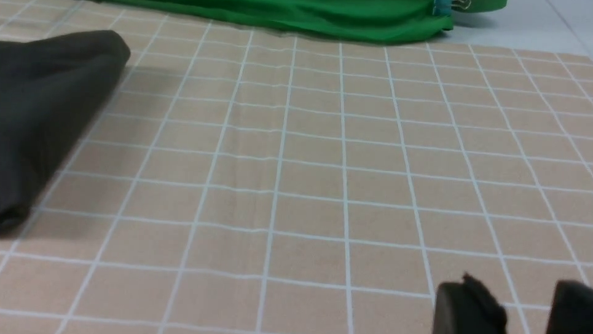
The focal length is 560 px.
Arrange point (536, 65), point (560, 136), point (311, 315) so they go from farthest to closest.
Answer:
point (536, 65)
point (560, 136)
point (311, 315)

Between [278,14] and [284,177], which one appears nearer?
[284,177]

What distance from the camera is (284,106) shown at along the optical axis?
480mm

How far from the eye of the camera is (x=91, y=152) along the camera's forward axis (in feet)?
1.312

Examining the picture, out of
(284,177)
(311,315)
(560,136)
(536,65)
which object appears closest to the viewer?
(311,315)

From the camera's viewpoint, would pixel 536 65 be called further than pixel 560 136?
Yes

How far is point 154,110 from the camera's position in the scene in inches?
17.98

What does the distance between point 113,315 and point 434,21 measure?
1.562ft

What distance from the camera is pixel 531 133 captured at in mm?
474

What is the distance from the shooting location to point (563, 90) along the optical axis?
0.551m

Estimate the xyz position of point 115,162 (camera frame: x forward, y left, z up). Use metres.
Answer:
(0.389, 0.125, 0.003)

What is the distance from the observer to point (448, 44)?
24.94 inches

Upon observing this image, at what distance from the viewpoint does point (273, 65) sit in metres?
0.553

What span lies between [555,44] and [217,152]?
0.443 m

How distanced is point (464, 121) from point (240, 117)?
0.194m

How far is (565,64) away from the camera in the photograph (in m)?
0.601

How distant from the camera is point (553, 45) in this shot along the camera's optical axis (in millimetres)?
638

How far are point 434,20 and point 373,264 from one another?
378 mm

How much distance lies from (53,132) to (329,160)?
19.3cm

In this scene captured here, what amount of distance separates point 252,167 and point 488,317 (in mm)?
313

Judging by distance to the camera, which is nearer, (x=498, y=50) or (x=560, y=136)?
(x=560, y=136)

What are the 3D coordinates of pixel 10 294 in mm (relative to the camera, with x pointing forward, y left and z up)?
(289, 146, -65)

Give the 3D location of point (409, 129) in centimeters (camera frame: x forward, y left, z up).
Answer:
(46.5, -9.5, 3.1)
